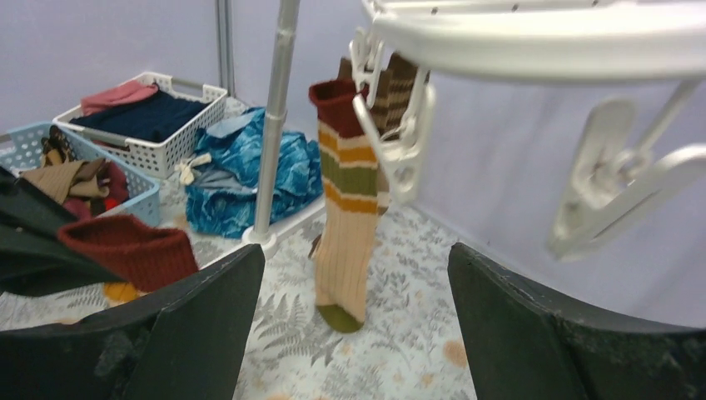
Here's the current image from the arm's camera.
The camera's distance to pixel (312, 279) is greater than its distance to pixel (12, 255) by 38.5cm.
Measured from the camera, the closer of pixel (644, 72) and pixel (166, 196) is pixel (644, 72).
Of pixel (282, 300) and pixel (28, 50), nearest the camera position is pixel (282, 300).
Relative to the camera, pixel (261, 305) sits at a depth of 53.0cm.
As the crow flies, pixel (312, 279) to pixel (282, 300) is 6.1cm.
